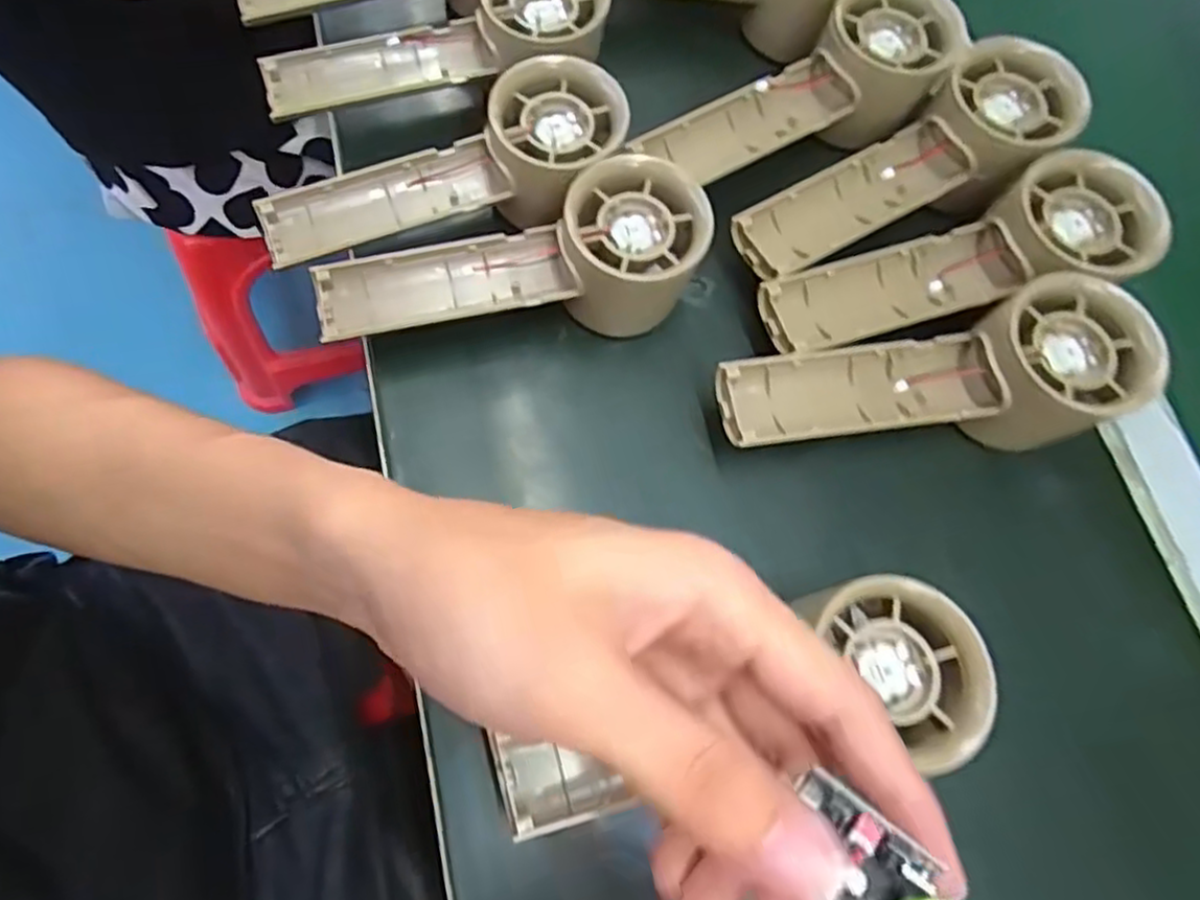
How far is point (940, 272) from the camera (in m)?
0.294
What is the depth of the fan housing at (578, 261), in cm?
30.7
